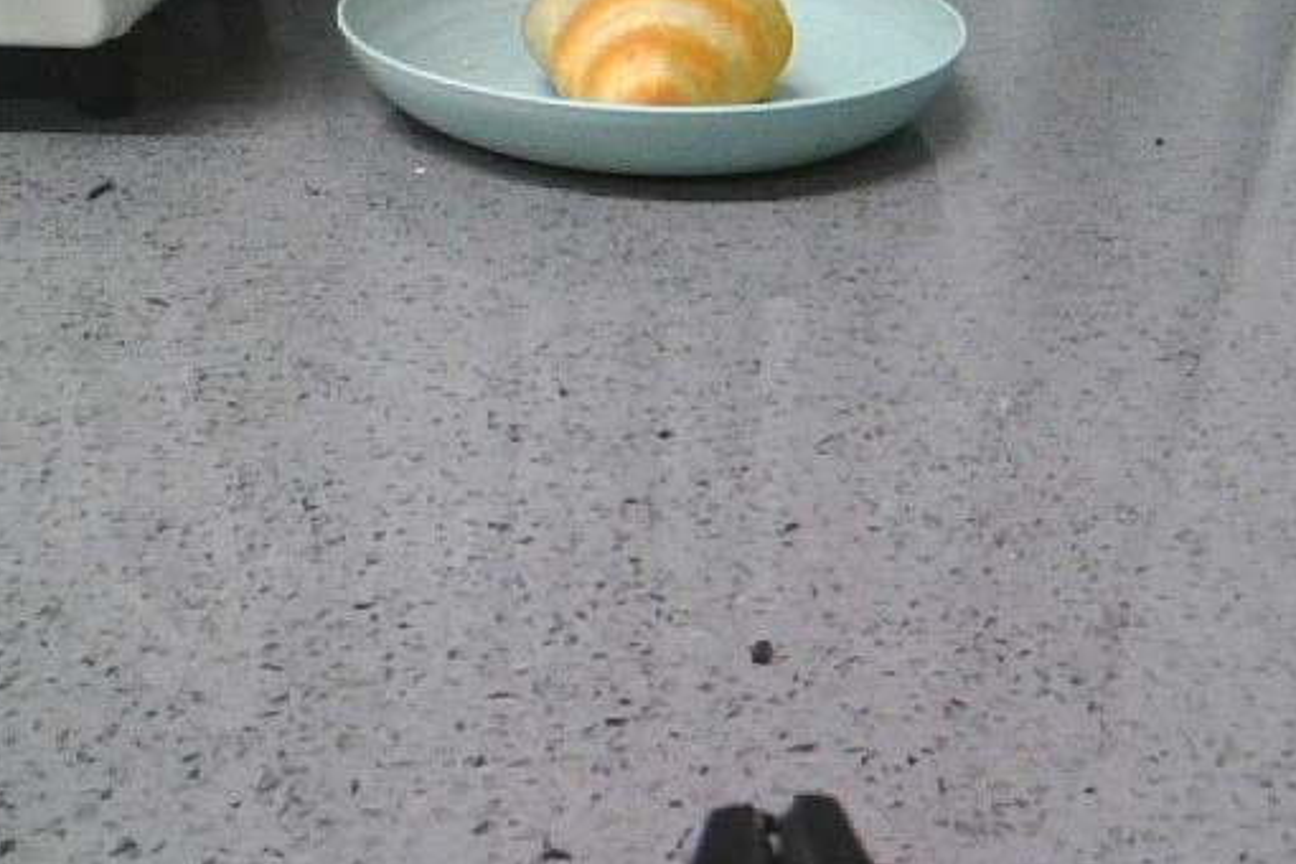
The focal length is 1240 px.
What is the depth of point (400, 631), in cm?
19.9
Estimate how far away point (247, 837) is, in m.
0.17
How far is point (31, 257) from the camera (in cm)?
29.8
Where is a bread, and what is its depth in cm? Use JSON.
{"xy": [659, 31], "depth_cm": 36.0}
